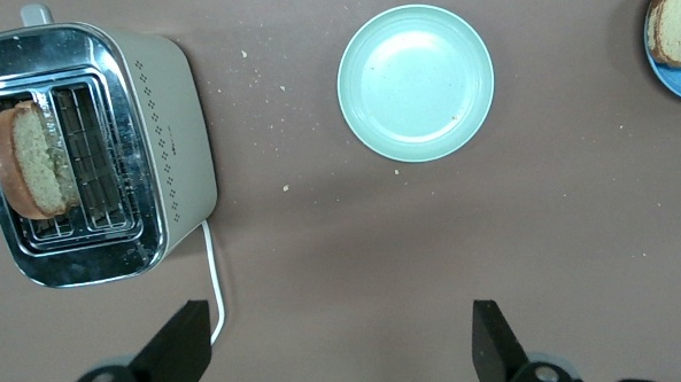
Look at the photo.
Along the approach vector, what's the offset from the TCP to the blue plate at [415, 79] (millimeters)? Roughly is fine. 431 mm
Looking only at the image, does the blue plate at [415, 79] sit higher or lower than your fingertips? higher
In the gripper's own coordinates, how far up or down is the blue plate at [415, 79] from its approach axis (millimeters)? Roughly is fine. up: 106 mm
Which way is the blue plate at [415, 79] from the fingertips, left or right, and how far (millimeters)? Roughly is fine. right: 67 mm
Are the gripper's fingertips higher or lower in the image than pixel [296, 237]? lower
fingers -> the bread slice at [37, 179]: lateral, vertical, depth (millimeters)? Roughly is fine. left: 284 mm, then up: 9 mm, then forward: 225 mm
